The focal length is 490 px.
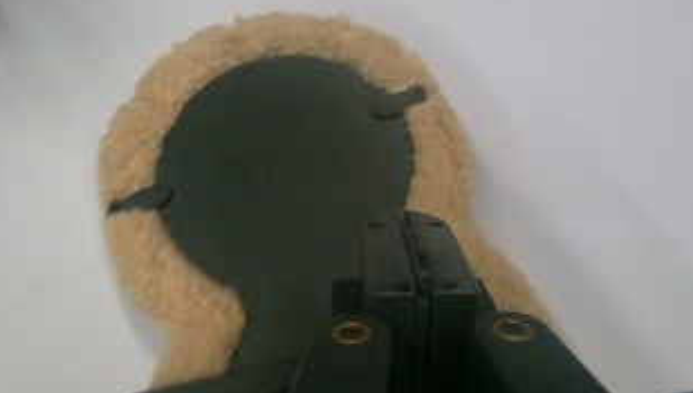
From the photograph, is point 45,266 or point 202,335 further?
point 45,266

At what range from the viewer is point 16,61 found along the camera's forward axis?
0.727 ft

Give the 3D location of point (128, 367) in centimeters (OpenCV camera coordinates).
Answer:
(-7.9, 6.2, 17.6)

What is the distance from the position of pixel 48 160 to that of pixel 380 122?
13.9 cm

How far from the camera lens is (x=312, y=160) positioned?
17.1 centimetres

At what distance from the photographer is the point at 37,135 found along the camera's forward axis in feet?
0.685

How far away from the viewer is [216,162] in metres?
0.172

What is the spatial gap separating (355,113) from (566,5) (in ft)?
0.405

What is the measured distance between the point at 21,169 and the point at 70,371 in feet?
0.284

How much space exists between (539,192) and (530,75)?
0.054 metres

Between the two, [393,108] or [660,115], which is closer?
[393,108]

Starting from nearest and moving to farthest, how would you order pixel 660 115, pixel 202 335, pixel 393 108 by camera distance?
pixel 202 335
pixel 393 108
pixel 660 115

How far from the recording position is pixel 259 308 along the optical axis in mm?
150

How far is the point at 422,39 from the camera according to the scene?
0.220 m

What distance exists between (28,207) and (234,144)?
0.094m

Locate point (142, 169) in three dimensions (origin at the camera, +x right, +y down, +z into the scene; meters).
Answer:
(-0.072, -0.009, 0.173)

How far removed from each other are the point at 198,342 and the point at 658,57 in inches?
8.80

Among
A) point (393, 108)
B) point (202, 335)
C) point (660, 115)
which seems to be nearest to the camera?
point (202, 335)

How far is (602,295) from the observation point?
182 millimetres

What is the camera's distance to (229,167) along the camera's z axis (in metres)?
0.171

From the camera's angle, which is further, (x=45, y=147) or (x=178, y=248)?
(x=45, y=147)

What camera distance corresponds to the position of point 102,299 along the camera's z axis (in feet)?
0.606

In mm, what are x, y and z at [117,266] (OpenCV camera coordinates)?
(-77, 23, 164)
